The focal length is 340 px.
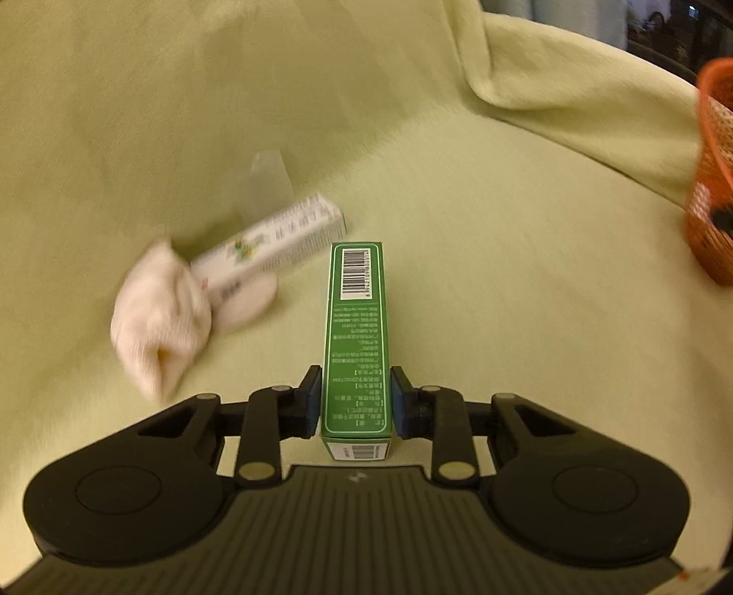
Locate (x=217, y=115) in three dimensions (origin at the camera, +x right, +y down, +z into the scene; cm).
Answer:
(-9.5, -12.0, 19.6)

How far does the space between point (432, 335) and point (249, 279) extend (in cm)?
13.0

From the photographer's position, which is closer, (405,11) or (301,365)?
(301,365)

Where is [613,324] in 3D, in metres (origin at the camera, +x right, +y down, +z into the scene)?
(0.186, 0.025, 0.195)

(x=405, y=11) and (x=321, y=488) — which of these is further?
(x=405, y=11)

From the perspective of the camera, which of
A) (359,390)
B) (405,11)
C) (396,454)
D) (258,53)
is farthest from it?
(405,11)

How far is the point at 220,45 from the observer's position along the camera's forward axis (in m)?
0.165

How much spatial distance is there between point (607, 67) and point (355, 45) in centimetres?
30.8

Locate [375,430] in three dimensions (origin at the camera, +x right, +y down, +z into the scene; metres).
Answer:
(0.006, 0.049, 0.111)

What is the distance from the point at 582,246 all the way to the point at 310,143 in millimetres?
256

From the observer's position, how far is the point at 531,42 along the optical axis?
311mm

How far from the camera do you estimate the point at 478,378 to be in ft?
0.611

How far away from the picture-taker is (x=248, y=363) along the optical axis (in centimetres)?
20.4

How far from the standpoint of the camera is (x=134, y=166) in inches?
6.50

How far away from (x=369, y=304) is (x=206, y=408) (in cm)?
8.3

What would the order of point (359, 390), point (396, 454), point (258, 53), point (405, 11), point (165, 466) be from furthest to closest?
point (405, 11)
point (258, 53)
point (396, 454)
point (359, 390)
point (165, 466)

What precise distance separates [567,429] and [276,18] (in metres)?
0.280

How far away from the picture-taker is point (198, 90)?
174 mm

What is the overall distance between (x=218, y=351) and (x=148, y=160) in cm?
13.4

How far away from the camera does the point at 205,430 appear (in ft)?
0.231

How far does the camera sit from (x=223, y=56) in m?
0.172

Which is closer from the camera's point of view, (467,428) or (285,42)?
(467,428)

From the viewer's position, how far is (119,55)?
11.8 cm
